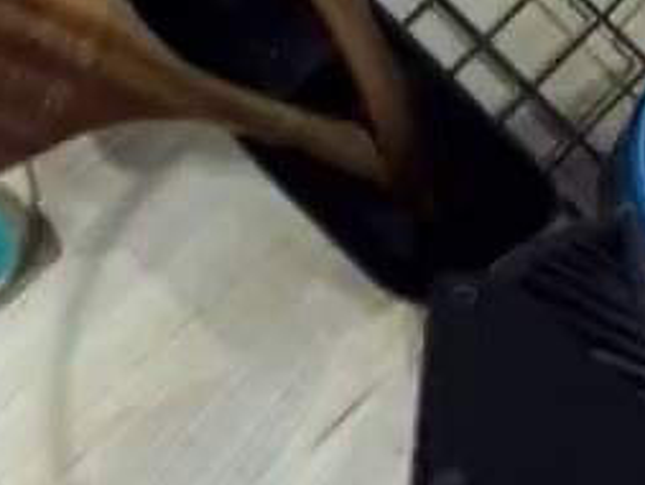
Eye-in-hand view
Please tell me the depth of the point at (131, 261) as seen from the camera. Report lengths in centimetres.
about 38.2cm
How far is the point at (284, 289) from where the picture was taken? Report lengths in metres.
about 0.377m
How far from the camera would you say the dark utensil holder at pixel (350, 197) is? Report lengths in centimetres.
about 29.0cm
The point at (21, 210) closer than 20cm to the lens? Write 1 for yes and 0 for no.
0
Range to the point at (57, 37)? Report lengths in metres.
about 0.203m
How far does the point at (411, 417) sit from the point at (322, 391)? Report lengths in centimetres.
about 3.6cm
